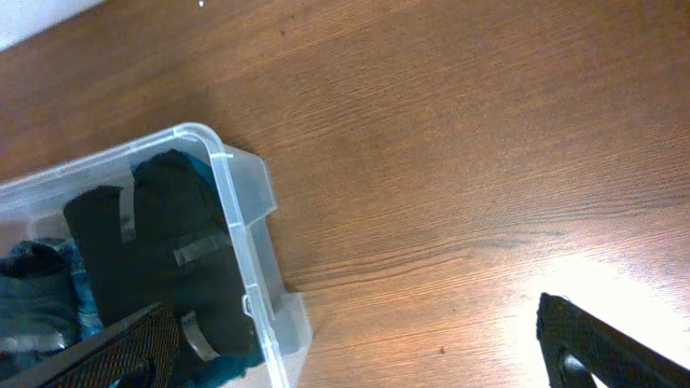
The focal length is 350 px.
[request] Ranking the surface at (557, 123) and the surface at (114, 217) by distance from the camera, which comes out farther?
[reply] Probably the surface at (557, 123).
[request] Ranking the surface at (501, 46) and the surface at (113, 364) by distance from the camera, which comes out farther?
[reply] Probably the surface at (501, 46).
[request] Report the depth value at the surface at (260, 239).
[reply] I'd estimate 36.1cm.
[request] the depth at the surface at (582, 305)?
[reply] Roughly 36.3cm.
